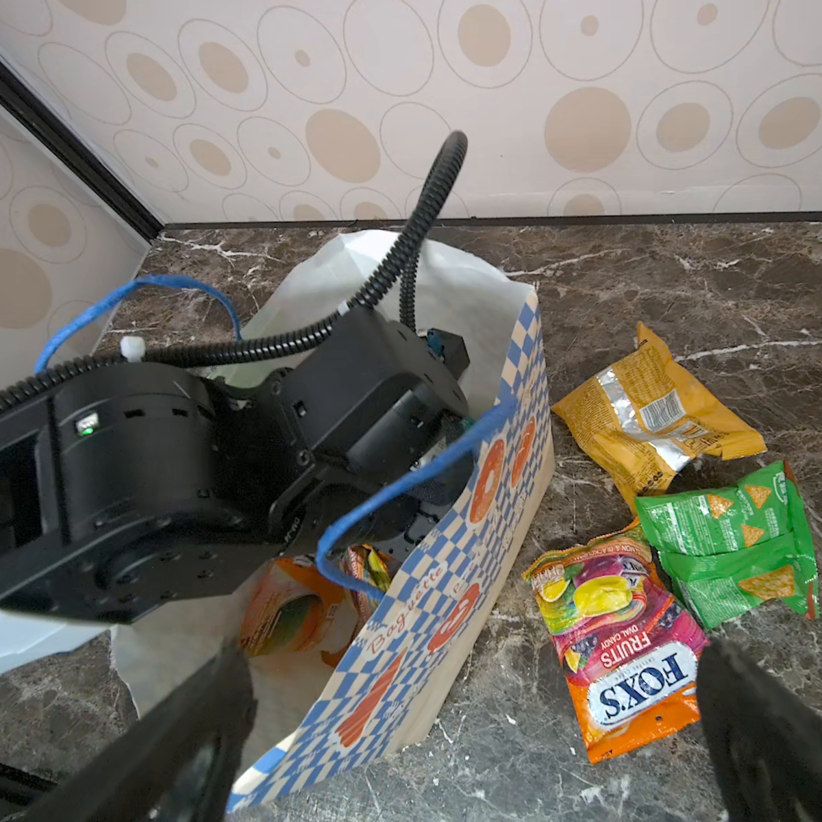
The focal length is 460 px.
Suppose the yellow packet located at (644,418) gets nudged to the left in the picture; would it end up more centred?

Yes.

Suppose the image is cut in two down the middle and only the right piece is saved. Is the green packet located at (699,523) in the saved piece?

Yes.

Coming at the yellow packet located at (644,418) from the side opposite the gripper: is that from the right or left in the image?

Right.

